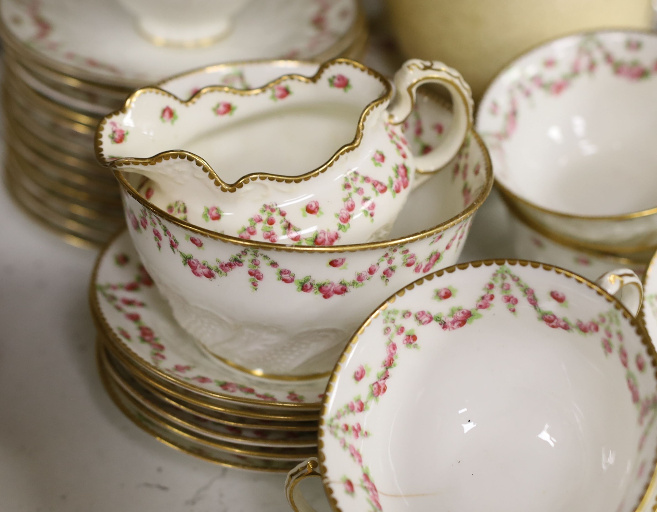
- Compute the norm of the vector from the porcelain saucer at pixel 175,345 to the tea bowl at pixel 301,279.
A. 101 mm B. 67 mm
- B.
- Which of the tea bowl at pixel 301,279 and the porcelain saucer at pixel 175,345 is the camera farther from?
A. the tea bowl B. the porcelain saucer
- B.
